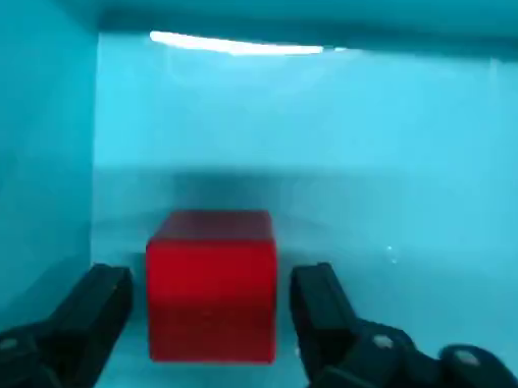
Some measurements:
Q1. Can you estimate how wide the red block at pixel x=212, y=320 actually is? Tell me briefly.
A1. Somewhere near 4.8 centimeters.

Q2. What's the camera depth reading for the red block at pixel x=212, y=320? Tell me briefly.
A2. Somewhere near 14.8 centimeters.

